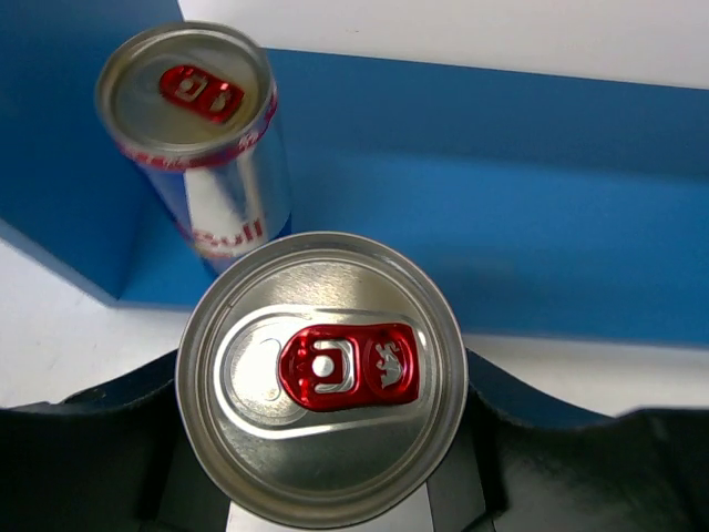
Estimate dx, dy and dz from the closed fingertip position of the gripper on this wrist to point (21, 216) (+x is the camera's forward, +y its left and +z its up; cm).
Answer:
(1.0, 11.7, 3.7)

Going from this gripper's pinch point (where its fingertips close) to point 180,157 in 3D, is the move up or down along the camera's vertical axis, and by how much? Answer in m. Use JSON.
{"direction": "up", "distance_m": 0.049}

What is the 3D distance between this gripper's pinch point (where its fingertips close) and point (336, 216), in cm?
12.9

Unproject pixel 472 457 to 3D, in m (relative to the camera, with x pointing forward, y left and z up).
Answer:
(0.075, -0.021, -0.033)

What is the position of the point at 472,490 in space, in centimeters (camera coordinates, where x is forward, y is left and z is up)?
(7.5, -2.1, -3.9)

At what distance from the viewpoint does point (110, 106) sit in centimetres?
12.4

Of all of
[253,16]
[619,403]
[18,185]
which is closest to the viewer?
[18,185]

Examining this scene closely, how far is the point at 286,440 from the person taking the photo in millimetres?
78

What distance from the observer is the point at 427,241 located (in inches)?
10.45

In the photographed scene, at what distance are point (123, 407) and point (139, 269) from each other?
0.656 ft

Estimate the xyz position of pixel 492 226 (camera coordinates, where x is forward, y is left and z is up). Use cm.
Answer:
(27.1, -8.7, 2.6)

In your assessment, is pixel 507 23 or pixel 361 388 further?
pixel 507 23

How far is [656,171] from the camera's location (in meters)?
0.294

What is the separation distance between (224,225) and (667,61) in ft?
1.259

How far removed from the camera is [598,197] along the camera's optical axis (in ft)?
0.929

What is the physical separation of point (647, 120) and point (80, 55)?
1.161ft

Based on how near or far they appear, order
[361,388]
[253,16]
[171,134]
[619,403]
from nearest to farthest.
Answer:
[361,388] → [171,134] → [619,403] → [253,16]

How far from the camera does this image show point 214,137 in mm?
122

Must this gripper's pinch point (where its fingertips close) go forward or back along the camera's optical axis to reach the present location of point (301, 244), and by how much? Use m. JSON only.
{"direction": "back", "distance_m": 0.060}

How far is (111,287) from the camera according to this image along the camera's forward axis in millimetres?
229

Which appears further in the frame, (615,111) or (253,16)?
(253,16)

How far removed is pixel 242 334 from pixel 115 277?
18.3cm

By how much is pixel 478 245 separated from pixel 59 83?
224mm

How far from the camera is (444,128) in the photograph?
298 millimetres

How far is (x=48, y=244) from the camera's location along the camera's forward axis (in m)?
0.176

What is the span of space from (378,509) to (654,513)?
0.050 m
